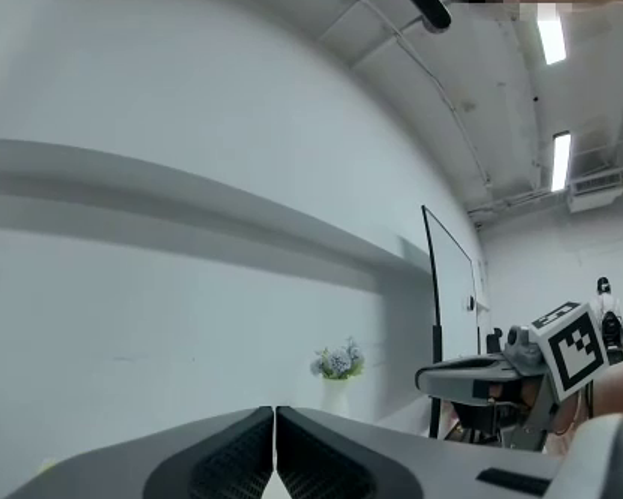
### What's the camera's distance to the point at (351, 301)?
In this image, the depth of the point at (351, 301) is roughly 99.4 cm.

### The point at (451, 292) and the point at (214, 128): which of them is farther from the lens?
From the camera's viewpoint, the farther of the point at (451, 292) and the point at (214, 128) is the point at (451, 292).

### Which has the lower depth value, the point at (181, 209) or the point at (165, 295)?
In the depth comparison of the point at (181, 209) and the point at (165, 295), the closer one is the point at (165, 295).

